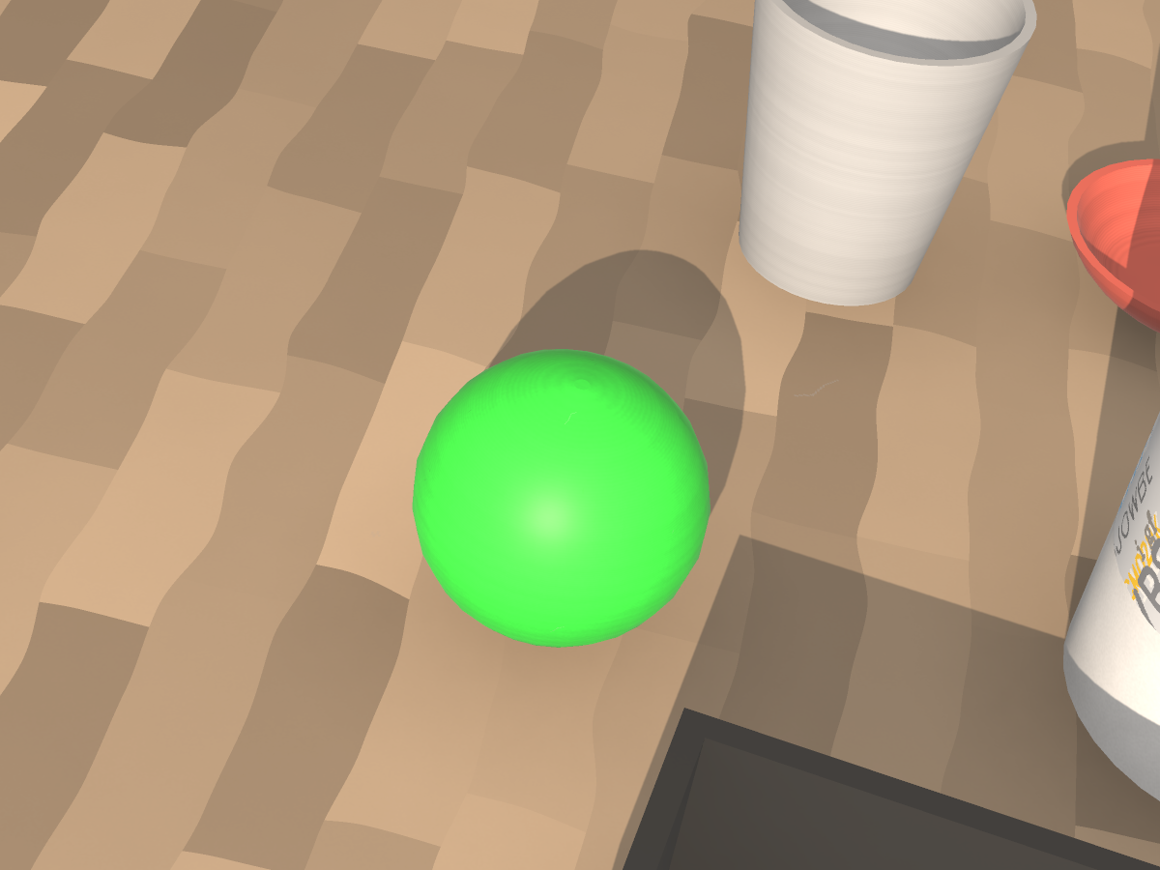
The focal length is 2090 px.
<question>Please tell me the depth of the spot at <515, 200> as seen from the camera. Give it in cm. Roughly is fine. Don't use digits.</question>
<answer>Sixty-one centimetres.</answer>
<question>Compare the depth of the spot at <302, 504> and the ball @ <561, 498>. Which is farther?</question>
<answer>The spot at <302, 504>.</answer>
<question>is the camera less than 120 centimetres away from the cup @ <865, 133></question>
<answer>Yes.</answer>
